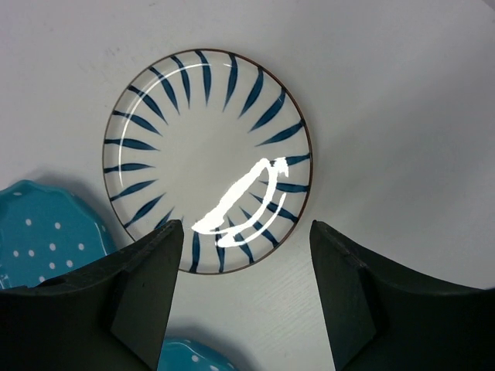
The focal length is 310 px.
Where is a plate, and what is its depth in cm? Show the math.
Position in the image: (206, 147)
Opposite edges: (117, 101), (299, 217)
Span in the image = √((299 - 117)² + (217 - 101)²) = 216 px
True span ≈ 20.4 cm
Depth = focal length · true span / span in the image = 310 · 20.4 / 216 = 29.3 cm
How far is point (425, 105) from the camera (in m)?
0.235
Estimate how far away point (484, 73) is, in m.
0.223
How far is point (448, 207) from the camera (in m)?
0.238
